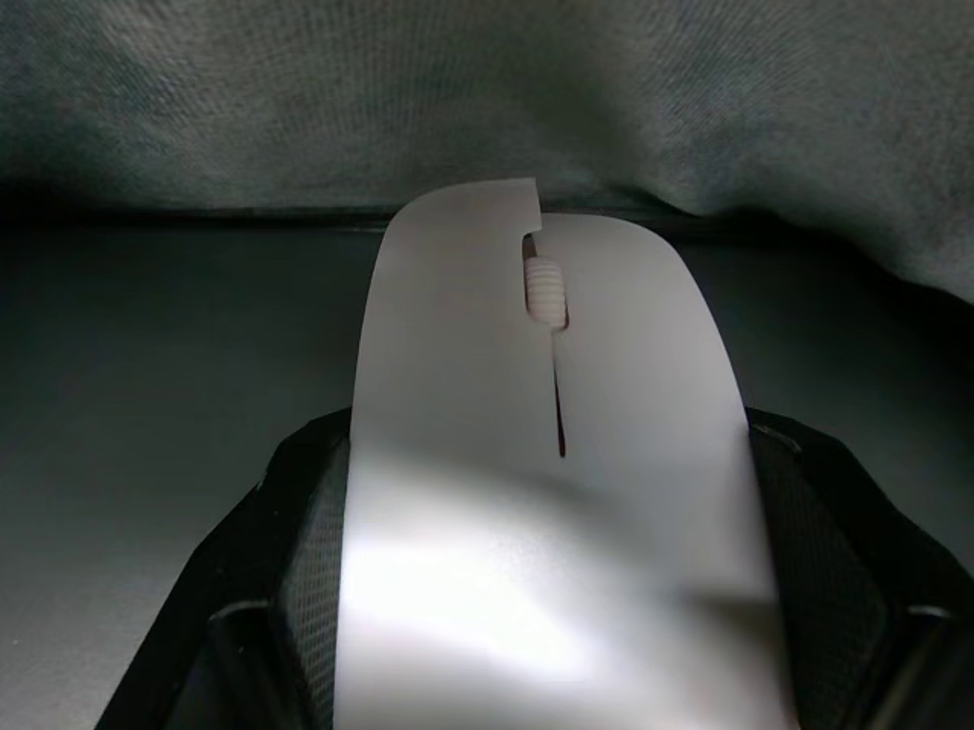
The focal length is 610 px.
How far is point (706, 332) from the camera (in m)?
0.093
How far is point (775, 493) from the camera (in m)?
0.079
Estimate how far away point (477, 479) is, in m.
0.076
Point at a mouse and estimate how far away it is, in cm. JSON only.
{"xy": [556, 561], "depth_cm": 7.3}
